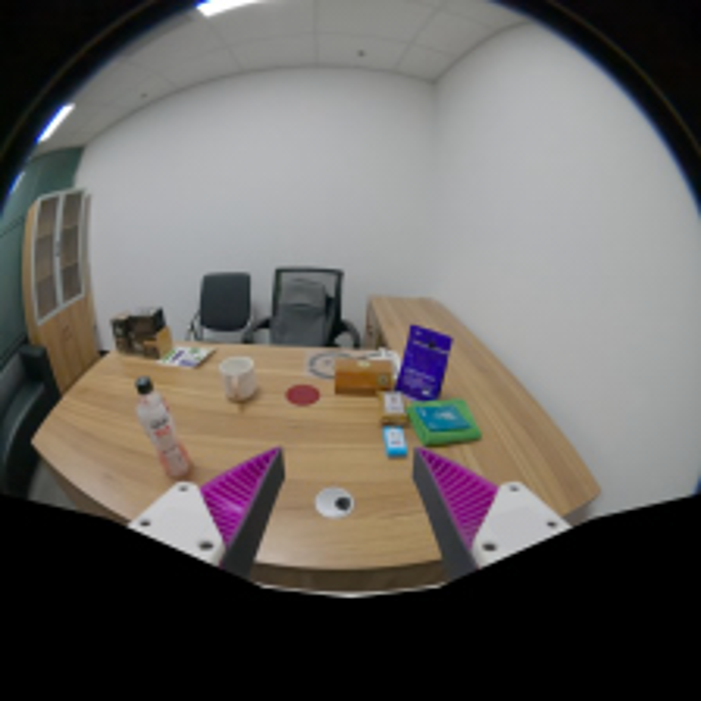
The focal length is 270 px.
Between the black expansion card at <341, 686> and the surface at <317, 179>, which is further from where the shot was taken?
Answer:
Black expansion card not found
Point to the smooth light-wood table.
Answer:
<314, 470>
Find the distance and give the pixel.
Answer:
Not in view
